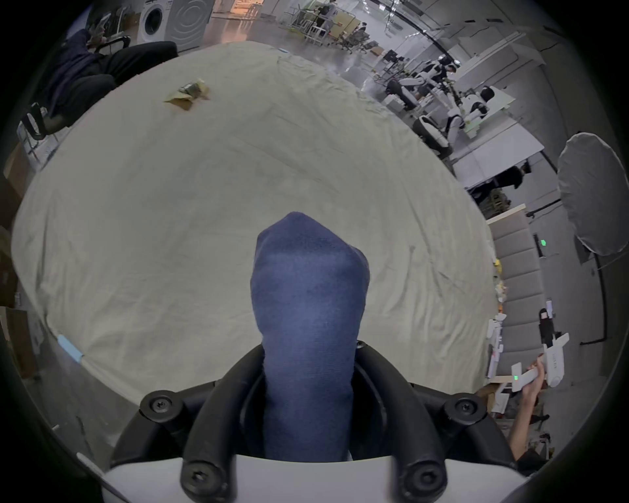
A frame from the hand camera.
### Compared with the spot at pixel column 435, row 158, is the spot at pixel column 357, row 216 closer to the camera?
yes

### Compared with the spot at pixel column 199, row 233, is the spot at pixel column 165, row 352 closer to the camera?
yes

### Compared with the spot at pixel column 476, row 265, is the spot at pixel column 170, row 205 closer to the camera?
yes

